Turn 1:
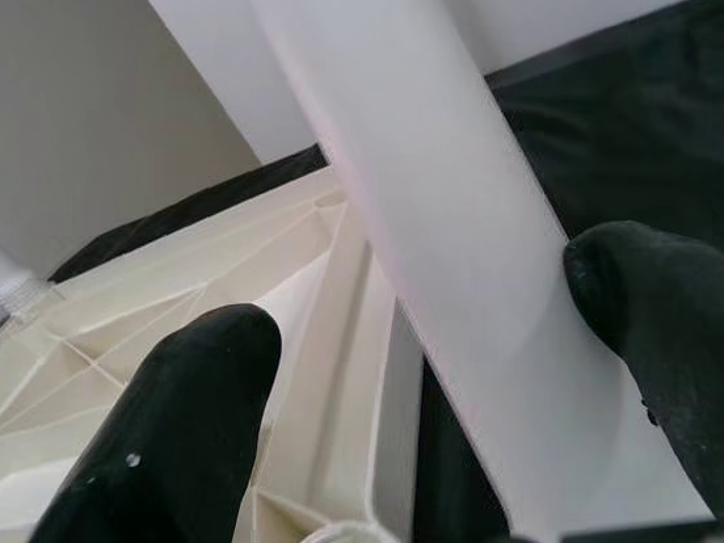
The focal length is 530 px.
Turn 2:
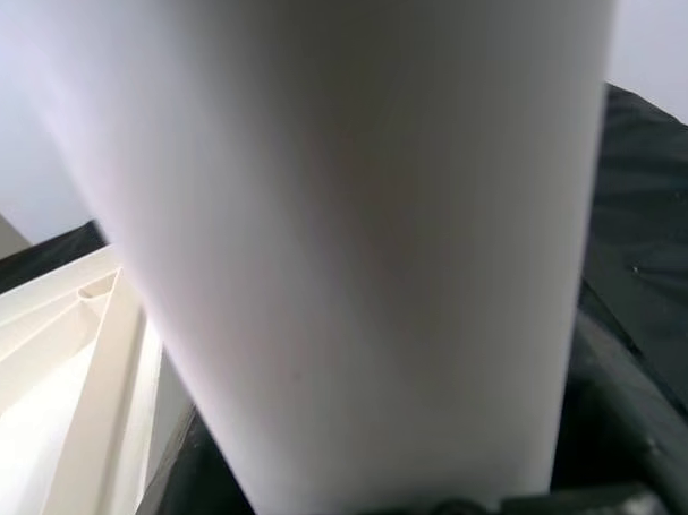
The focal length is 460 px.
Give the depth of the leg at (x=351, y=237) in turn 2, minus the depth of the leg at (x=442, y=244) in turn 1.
-2.0 in

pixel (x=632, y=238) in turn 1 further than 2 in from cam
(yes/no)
Yes

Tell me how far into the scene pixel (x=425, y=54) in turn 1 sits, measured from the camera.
Approximately 3.7 in

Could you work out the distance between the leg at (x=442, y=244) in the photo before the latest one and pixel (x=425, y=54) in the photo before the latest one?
Approximately 1.4 in

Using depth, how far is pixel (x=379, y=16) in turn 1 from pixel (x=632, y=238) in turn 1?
Approximately 2.3 in

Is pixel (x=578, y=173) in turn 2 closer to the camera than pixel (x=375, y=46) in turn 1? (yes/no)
Yes

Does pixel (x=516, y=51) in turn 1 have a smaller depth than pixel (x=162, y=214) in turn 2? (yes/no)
No

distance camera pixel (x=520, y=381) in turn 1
Approximately 3.6 in

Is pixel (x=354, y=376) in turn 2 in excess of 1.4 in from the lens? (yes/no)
Yes

